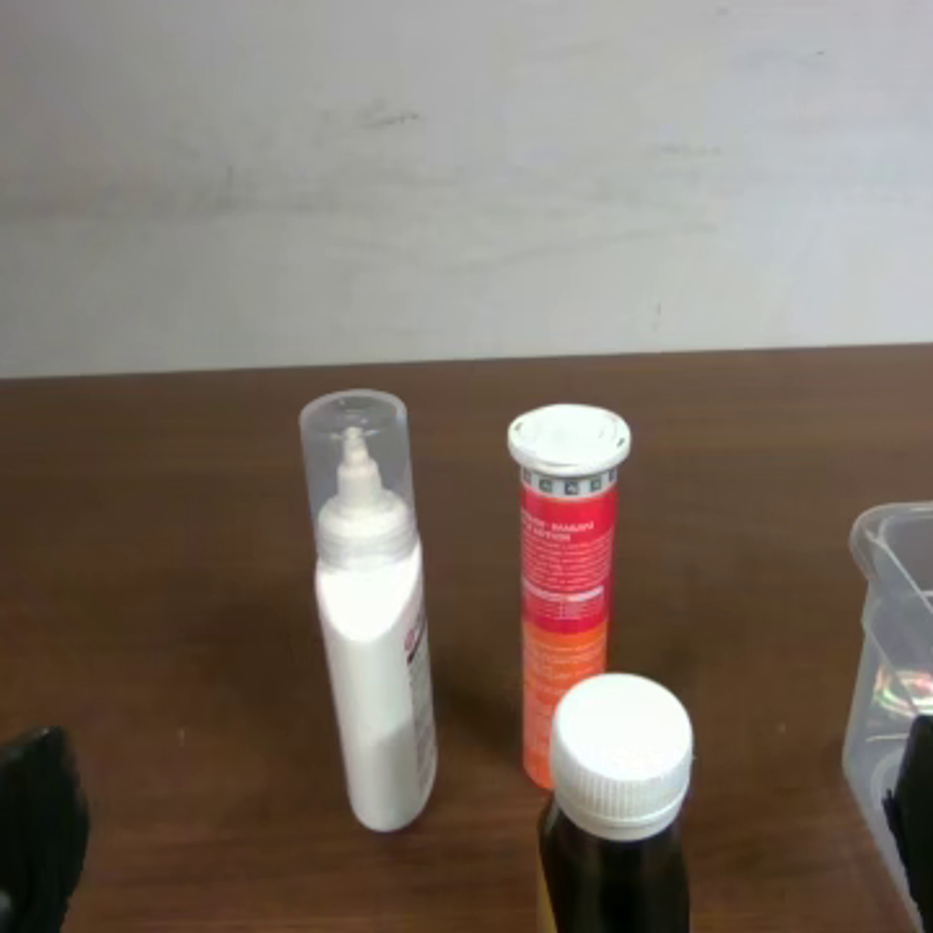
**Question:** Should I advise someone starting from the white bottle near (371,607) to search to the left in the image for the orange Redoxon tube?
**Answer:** No

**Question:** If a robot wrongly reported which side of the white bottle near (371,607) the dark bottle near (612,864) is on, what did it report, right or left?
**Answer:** Left

